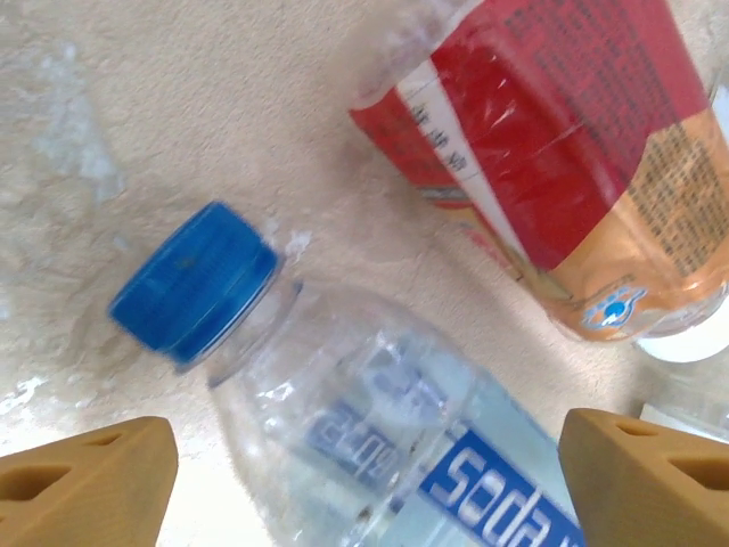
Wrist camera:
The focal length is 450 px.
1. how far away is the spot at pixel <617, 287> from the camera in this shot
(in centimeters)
About 10.5 centimeters from the camera.
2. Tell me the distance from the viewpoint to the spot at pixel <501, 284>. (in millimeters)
I'd say 149 millimeters.
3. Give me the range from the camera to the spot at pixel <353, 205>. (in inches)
It's roughly 5.0 inches from the lens.
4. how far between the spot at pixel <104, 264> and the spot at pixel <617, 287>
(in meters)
About 0.124 meters apart.
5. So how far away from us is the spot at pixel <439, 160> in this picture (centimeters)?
I'd estimate 9.1 centimeters.
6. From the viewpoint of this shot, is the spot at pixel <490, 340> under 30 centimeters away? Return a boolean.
true
